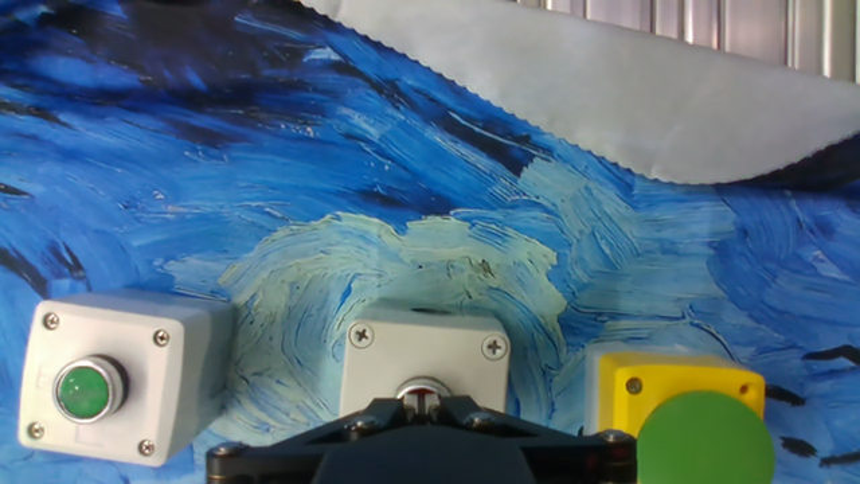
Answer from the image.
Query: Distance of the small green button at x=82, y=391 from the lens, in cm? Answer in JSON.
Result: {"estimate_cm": 27.1}
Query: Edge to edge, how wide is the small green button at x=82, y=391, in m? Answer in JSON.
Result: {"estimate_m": 0.023}
